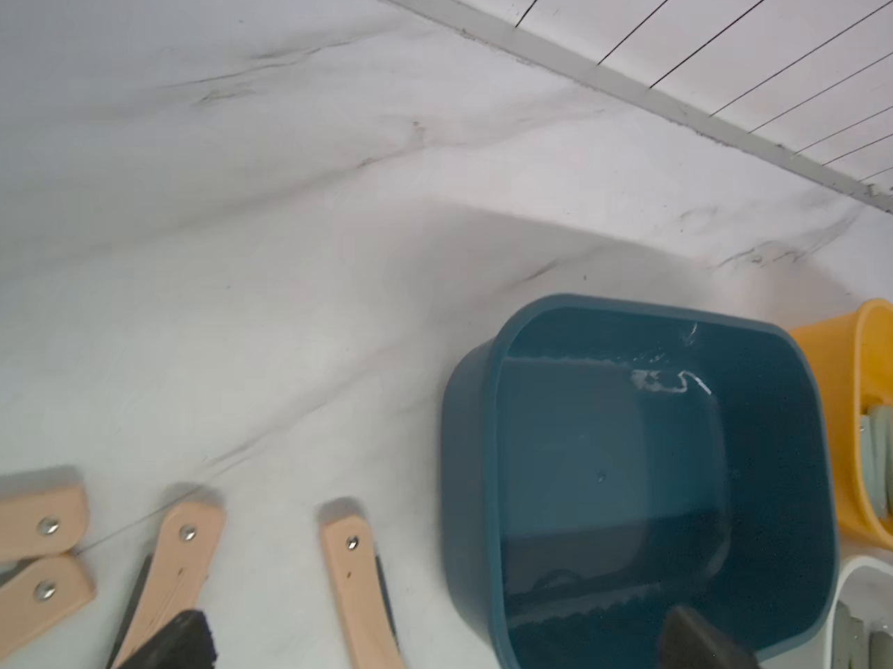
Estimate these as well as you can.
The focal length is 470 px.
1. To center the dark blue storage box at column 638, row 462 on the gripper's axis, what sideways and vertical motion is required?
The sideways and vertical offset from the gripper's axis to the dark blue storage box at column 638, row 462 is 13.9 centimeters right and 10.2 centimeters down.
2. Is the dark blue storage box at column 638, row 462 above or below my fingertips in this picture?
In the picture, the dark blue storage box at column 638, row 462 is above the fingertips.
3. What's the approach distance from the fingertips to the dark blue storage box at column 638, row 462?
Looks like 18.1 centimeters.
